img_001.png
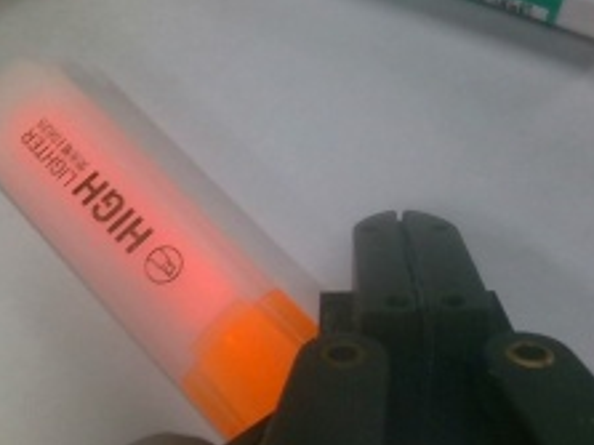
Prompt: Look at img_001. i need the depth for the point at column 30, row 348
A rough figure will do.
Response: 12 cm

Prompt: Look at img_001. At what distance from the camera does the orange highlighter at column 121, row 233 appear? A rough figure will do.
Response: 11 cm

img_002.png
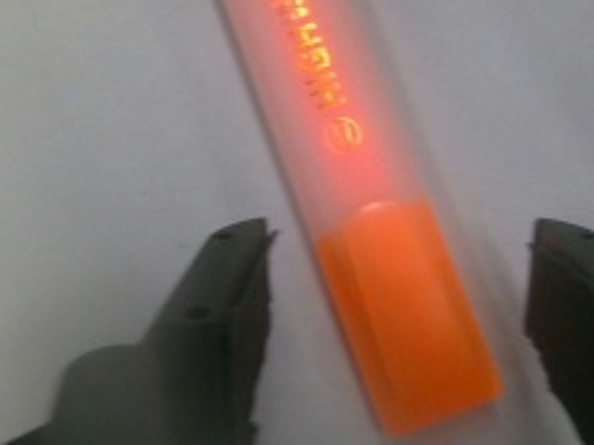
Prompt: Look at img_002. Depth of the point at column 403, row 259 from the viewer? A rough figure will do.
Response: 11 cm

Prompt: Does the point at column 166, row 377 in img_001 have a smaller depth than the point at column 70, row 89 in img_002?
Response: yes

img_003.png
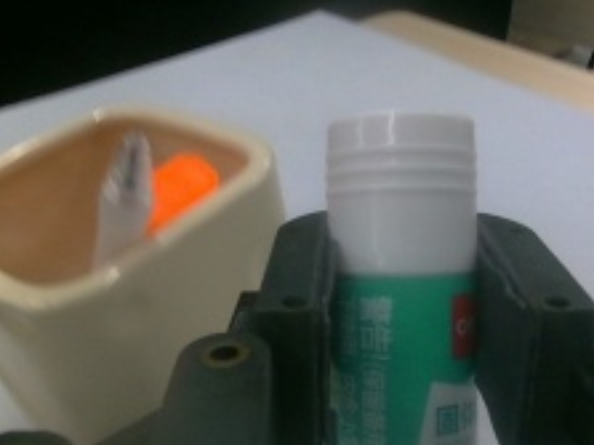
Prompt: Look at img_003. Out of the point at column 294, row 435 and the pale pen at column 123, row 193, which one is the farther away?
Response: the pale pen at column 123, row 193

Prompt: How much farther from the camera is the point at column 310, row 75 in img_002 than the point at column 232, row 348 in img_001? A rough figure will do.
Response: 3 cm

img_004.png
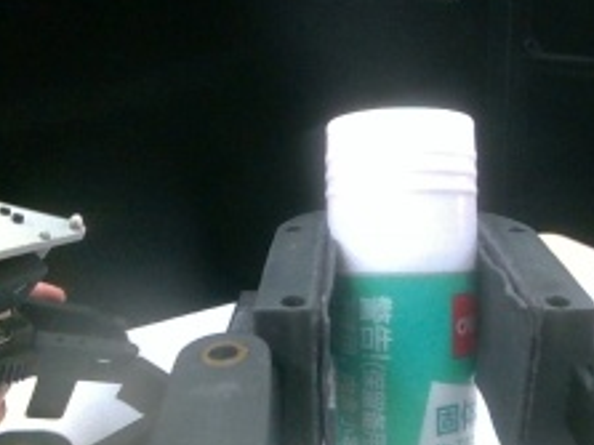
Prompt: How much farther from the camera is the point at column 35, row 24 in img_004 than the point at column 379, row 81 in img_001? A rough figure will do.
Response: 60 cm

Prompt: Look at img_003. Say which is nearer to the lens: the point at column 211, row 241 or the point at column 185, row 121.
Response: the point at column 211, row 241

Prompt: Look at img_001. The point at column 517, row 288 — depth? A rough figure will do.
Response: 11 cm

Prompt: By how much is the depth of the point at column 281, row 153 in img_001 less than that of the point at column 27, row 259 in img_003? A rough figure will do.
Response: 7 cm

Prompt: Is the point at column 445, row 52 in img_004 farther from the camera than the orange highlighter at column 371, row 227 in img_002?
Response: yes

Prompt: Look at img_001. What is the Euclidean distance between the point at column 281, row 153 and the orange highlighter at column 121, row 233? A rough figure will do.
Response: 4 cm

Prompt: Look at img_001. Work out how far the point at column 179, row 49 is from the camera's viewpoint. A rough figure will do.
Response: 14 cm

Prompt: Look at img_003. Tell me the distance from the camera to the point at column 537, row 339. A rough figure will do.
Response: 7 cm

